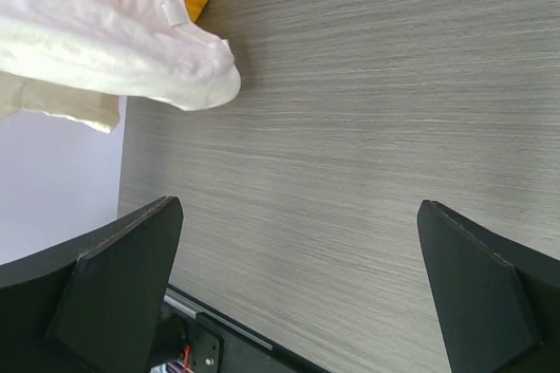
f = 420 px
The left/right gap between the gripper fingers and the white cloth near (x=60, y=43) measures 24 cm left.
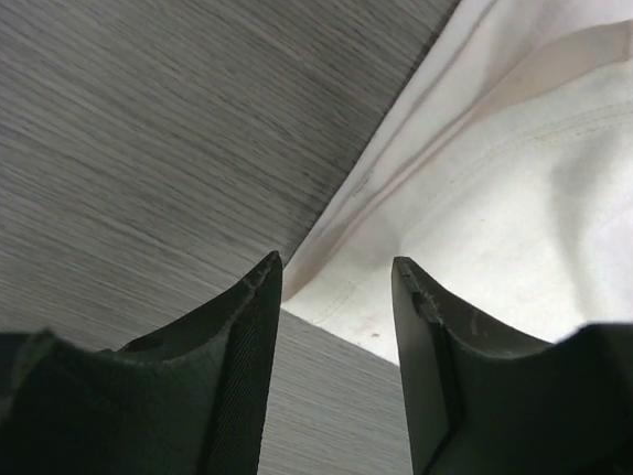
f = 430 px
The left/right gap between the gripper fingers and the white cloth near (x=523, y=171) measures 6 cm right.
